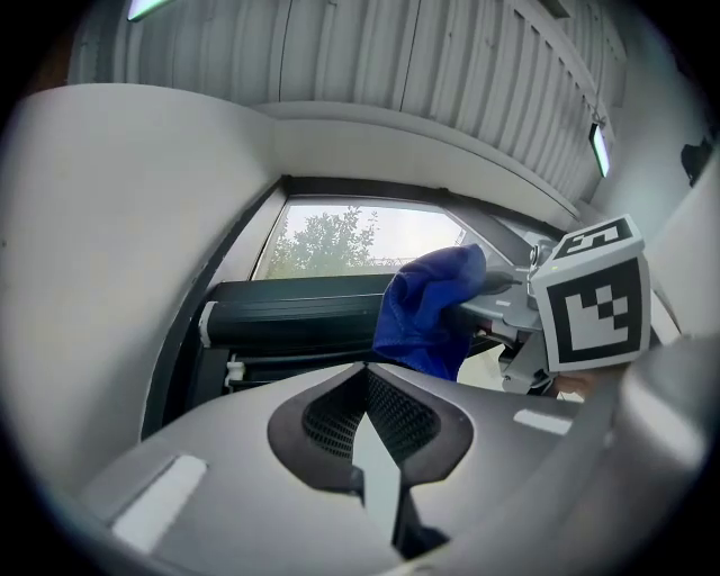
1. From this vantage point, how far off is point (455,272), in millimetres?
145 millimetres
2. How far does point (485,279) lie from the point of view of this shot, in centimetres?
13.7 centimetres
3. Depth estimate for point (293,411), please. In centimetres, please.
5.7 centimetres
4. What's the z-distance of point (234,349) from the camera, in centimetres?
15.4 centimetres
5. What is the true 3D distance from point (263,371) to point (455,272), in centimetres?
21.9 centimetres
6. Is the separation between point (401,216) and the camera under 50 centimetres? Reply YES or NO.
NO
